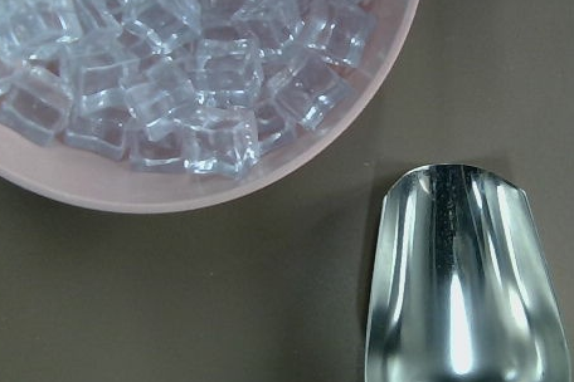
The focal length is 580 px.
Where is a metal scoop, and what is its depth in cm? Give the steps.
Pixel: (467, 362)
Edges: (369, 317), (559, 317)
Size in the image = 559 - 369 = 190 px
True size: about 9.3 cm
Depth = focal length * true size / size in the image = 580 * 9.3 / 190 = 28.4 cm
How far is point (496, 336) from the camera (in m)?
0.29
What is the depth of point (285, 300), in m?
0.31
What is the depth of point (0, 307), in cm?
30.7
